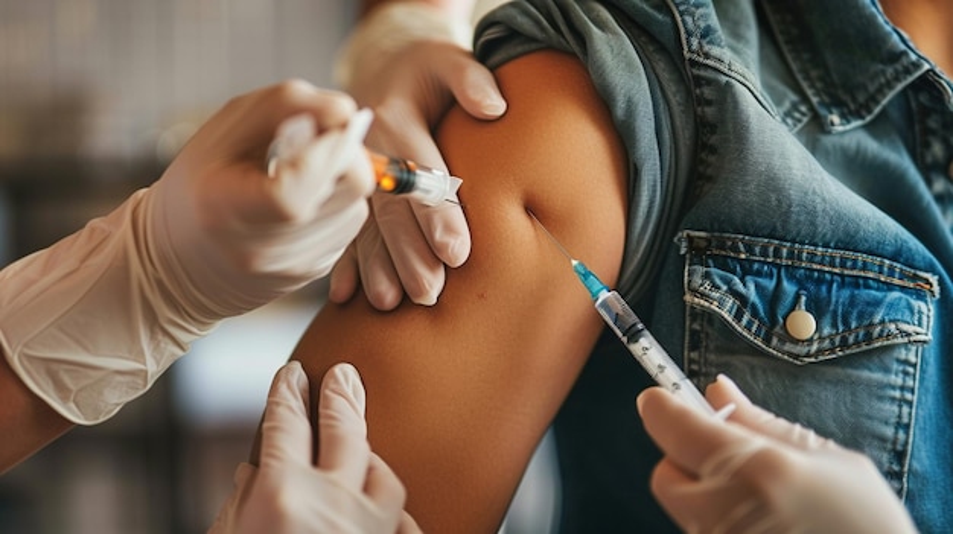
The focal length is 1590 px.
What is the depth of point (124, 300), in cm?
67.3
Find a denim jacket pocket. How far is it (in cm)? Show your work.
Pixel: (813, 335)
Edges: (679, 241), (914, 399)
Apparent span = sqrt((914 - 679)**2 + (399 - 241)**2) = 283 px
Actual span ~ 12.3 cm
Depth = focal length * actual span / apparent span = 1590 * 12.3 / 283 = 69.1 cm
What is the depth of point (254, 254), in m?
0.619
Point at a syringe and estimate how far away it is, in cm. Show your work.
Pixel: (635, 335)
Edges: (529, 212), (719, 417)
Apparent span = sqrt((719 - 529)**2 + (417 - 212)**2) = 280 px
Actual span ~ 11.7 cm
Depth = focal length * actual span / apparent span = 1590 * 11.7 / 280 = 66.4 cm
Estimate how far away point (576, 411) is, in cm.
77.5
